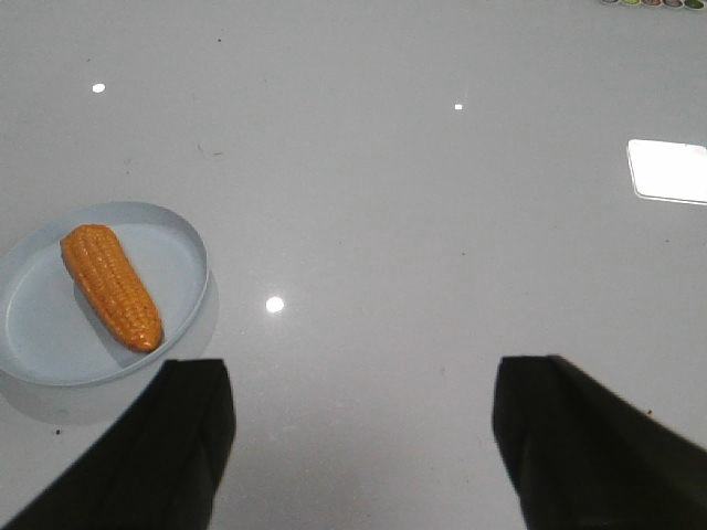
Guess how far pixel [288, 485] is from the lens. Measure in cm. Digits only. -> 37.2
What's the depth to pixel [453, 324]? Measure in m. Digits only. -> 0.444
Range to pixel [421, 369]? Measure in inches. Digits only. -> 16.6
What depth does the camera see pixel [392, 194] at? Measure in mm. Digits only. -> 533
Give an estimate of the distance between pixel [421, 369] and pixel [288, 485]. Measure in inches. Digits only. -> 5.0
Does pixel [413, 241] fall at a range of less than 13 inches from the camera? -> nope
